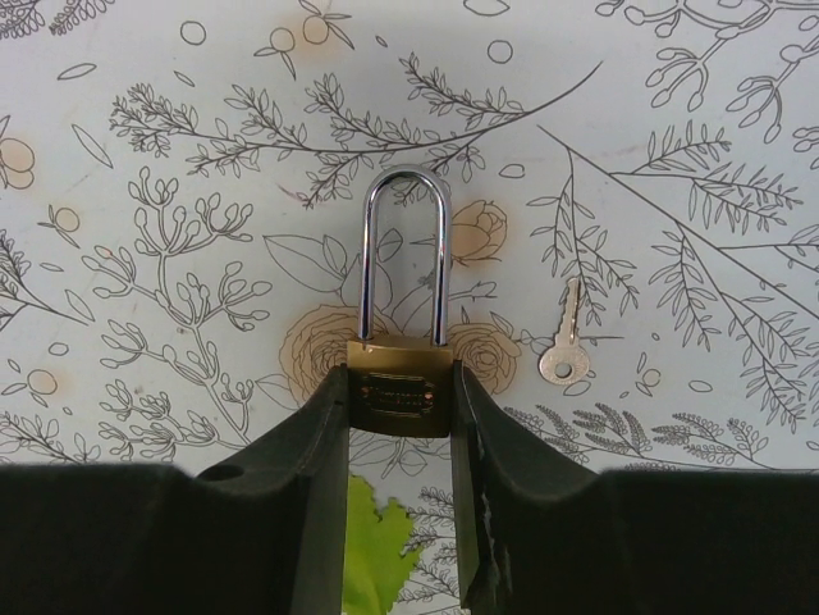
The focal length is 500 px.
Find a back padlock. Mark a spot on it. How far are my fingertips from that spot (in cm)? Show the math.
Where the fingertips would meet: pixel (405, 378), depth ≈ 14.9 cm
Back padlock: pixel (399, 374), depth ≈ 13.9 cm
Forward = object depth - fingertip depth = 13.9 - 14.9 = -1.0 cm
Right of the fingertips ≈ -0.1 cm
Down from the fingertips ≈ -0.2 cm
Distance = sqrt(forward^2 + right^2 + down^2) = sqrt((-1.0)^2 + (-0.1)^2 + (-0.2)^2) = 1.0 cm
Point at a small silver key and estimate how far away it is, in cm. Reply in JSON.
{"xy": [564, 364], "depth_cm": 15.6}
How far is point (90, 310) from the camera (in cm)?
15.1
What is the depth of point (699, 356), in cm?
15.6
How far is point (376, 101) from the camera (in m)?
0.133
